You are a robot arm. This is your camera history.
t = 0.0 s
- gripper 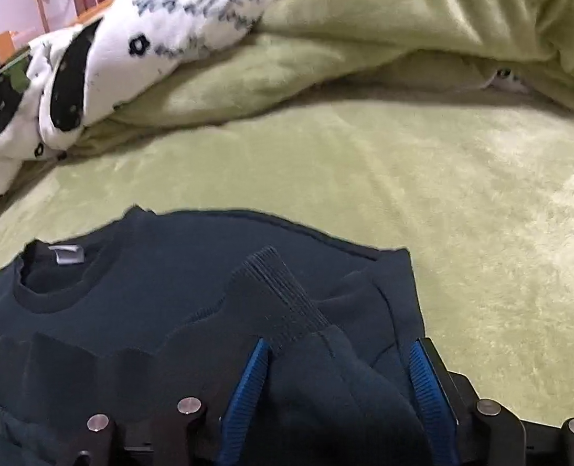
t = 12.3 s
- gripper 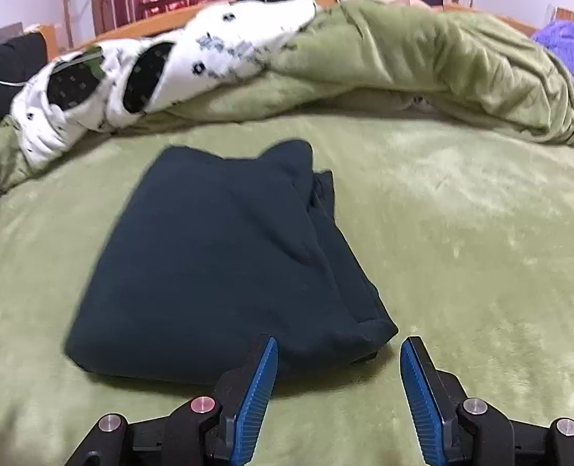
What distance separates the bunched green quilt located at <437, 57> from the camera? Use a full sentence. The z-distance from the camera to the bunched green quilt located at <437, 57> is 48.6 centimetres.
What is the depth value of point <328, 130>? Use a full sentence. The distance from the camera to point <328, 130> comes out to 55.7 centimetres.
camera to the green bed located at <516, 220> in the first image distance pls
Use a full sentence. Relative to the camera, the green bed located at <516, 220> in the first image sits at a depth of 18.5 centimetres.
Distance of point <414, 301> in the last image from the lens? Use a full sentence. The image puts point <414, 301> in the last image at a depth of 27.4 centimetres.
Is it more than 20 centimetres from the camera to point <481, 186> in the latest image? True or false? True.
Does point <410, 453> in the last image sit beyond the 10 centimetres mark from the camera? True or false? True.
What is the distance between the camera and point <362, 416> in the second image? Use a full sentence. The distance from the camera to point <362, 416> in the second image is 20.4 centimetres.
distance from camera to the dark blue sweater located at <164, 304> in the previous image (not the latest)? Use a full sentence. Looking through the camera, the dark blue sweater located at <164, 304> in the previous image (not the latest) is about 18.7 centimetres away.
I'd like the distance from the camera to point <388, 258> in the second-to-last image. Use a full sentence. In camera coordinates, point <388, 258> in the second-to-last image has a depth of 16.8 centimetres.
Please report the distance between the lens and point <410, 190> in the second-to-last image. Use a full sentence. From the lens, point <410, 190> in the second-to-last image is about 22.2 centimetres away.
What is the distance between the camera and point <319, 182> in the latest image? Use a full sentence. The distance from the camera to point <319, 182> in the latest image comes out to 40.2 centimetres.
